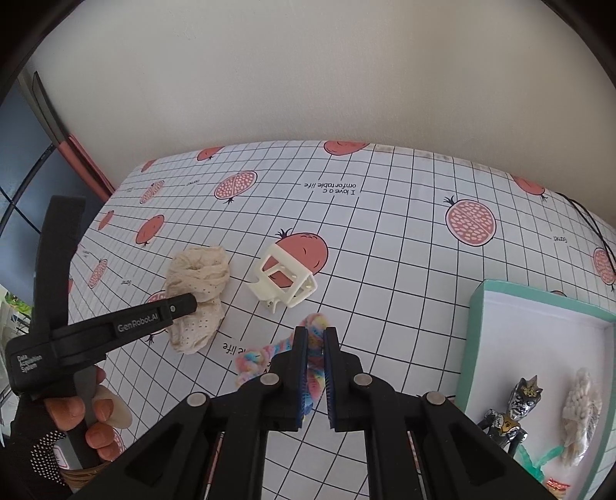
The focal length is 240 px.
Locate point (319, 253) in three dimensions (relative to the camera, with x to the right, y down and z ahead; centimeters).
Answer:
(0.8, -1.5, 21.8)

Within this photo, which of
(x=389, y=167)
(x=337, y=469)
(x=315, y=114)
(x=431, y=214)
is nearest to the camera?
(x=337, y=469)

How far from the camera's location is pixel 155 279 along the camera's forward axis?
253 mm

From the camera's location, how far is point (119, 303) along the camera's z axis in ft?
0.824

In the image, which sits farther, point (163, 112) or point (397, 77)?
point (163, 112)

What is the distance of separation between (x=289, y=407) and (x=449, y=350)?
139 millimetres

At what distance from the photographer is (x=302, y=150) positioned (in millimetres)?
316

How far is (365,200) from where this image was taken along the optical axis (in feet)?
0.788

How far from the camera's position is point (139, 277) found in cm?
26.5

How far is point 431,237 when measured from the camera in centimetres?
20.0

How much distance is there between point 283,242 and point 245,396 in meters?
0.181

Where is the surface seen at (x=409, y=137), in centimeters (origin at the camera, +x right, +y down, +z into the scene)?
(15.0, -19.9, 29.4)

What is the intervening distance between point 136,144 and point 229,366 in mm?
740

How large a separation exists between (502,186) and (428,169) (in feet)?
0.345

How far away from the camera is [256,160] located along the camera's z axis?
334 millimetres

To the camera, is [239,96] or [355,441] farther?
[239,96]

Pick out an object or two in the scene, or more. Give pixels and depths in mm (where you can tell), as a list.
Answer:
- black cable [589, 223]
- grey figurine [516, 412]
- teal box [477, 346]: 126 mm

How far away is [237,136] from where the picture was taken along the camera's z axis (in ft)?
1.329
